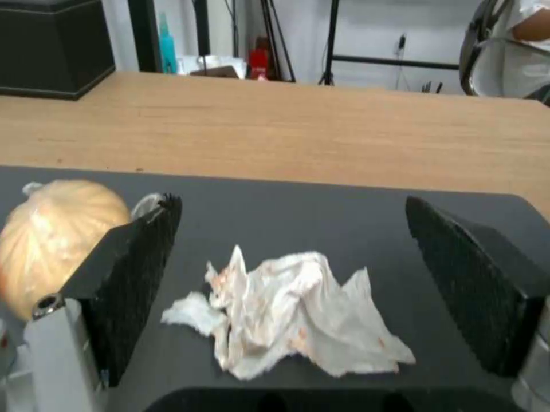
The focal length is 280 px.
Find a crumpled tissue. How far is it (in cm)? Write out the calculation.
Position in the image: (287, 315)
Endpoints: (162, 315), (376, 308)
Span in the image = √((376 - 162)² + (315 - 308)²) = 214 px
Physical span ≈ 14.2 cm
Depth = focal length × physical span / span in the image = 280 × 14.2 / 214 = 18.6 cm
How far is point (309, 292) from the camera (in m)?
0.176
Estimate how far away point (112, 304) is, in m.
0.078
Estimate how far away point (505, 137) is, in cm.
42.6
